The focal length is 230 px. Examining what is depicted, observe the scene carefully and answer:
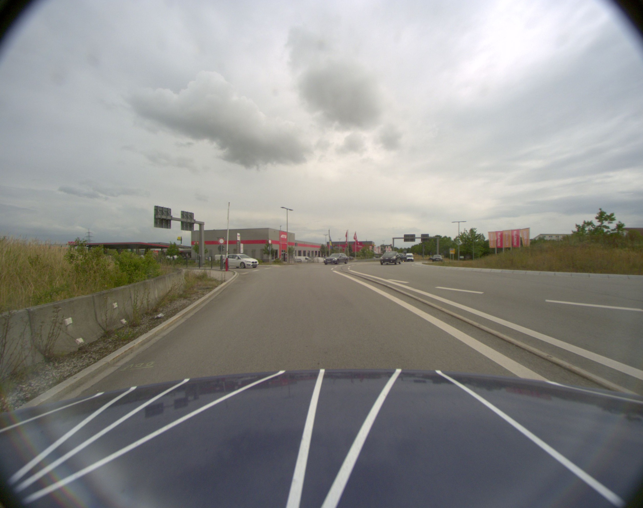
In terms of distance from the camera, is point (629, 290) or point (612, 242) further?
point (612, 242)

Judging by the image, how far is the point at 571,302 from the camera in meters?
6.53

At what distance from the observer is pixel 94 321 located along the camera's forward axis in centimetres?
404

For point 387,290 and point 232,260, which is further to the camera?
point 232,260

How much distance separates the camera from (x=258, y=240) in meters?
59.5

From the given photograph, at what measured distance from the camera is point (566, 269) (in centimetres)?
1389

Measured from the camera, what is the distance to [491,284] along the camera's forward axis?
9.73 meters

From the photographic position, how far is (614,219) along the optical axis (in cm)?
3723

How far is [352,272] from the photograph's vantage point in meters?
16.9

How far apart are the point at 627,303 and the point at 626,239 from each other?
16.7 metres

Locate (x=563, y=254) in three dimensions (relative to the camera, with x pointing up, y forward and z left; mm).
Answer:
(154, 15165, -16162)

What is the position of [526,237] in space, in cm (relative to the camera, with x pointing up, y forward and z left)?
(407, 4863, -4381)

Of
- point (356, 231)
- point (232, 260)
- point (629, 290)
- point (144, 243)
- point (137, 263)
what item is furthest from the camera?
point (144, 243)

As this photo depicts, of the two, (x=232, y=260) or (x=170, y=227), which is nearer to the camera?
(x=232, y=260)

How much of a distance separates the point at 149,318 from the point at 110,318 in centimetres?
100

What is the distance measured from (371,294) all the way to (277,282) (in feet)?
17.6

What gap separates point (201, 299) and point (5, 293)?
399cm

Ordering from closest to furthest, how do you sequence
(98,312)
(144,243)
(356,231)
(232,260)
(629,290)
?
(98,312) < (629,290) < (232,260) < (356,231) < (144,243)

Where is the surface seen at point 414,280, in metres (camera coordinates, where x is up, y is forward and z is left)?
(-1.23, 11.65, -4.71)

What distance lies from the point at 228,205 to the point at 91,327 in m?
16.5

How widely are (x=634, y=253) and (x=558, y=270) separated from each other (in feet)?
12.5

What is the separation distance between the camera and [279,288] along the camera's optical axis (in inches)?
389

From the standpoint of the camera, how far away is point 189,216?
3613 cm
